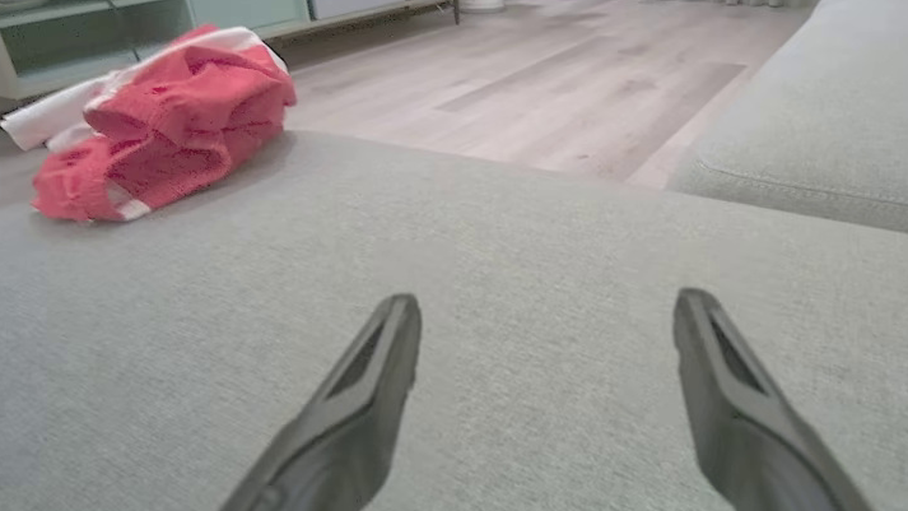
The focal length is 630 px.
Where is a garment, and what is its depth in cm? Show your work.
Pixel: (182, 112)
Edge pixels: (129, 69), (186, 194)
Span in the image = √((186 − 129)² + (194 − 69)²) = 137 px
Physical span ≈ 9.6 cm
Distance = focal length × physical span ÷ span in the image = 630 × 9.6 ÷ 137 = 44.1 cm
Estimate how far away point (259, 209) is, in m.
0.415
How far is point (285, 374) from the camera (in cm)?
26.8
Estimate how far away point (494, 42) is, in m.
2.729
